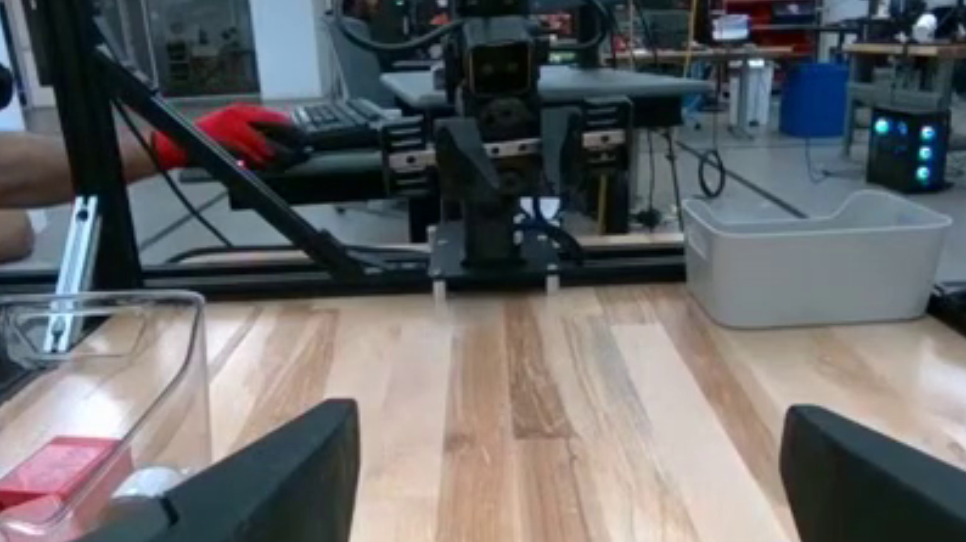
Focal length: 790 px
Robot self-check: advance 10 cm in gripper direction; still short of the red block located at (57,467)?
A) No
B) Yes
B) Yes
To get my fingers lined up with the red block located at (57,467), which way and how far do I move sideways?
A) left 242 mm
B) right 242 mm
A) left 242 mm
